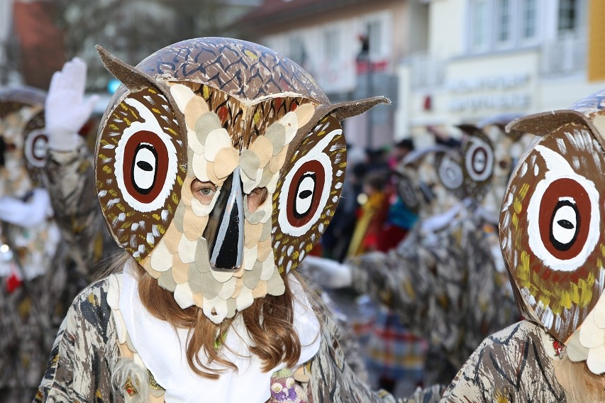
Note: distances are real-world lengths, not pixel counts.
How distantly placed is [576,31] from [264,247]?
16425 mm

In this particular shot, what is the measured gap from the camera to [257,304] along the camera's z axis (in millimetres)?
1966

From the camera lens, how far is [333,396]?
6.51 ft

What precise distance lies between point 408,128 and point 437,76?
4.91 feet

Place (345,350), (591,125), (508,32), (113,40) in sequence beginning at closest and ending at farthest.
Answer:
(591,125) < (345,350) < (508,32) < (113,40)

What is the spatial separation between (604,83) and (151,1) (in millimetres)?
19538

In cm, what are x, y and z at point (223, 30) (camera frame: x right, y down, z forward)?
(-213, -460, 2273)

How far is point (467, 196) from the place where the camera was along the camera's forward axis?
4.50m

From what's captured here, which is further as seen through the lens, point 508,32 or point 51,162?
point 508,32

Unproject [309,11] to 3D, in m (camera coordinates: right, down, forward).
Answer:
(0.20, -5.38, 23.98)

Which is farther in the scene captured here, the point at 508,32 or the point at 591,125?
the point at 508,32

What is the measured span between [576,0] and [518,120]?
1669cm

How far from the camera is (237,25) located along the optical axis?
23927 millimetres

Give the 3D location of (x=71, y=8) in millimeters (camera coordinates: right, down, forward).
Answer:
(-6612, -5526, 24254)

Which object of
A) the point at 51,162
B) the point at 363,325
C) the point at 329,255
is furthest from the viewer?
the point at 329,255

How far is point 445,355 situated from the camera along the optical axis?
4176 millimetres

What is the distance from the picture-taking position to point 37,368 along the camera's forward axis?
3770 mm

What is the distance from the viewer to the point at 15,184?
3.82 metres

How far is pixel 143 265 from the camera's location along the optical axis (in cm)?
187

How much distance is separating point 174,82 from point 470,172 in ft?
9.21

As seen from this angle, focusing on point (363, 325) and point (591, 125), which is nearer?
point (591, 125)

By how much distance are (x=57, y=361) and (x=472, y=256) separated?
2.45 meters

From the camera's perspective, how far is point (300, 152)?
74.5 inches
